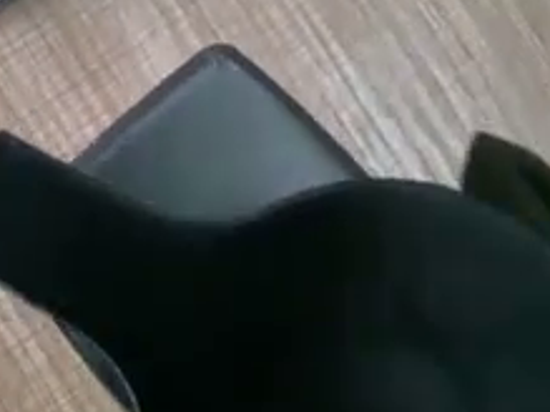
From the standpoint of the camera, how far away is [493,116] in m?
0.167

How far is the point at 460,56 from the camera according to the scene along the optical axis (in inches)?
6.58

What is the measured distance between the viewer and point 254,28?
162mm

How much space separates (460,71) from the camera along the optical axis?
167 millimetres

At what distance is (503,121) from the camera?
16.8 centimetres

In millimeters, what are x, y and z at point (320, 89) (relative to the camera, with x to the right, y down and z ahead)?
(8, -23, 163)

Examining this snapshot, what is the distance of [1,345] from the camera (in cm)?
15.1

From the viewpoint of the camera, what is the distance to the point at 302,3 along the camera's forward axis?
164 millimetres

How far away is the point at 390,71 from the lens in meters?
0.165

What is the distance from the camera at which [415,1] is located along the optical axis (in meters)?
0.167
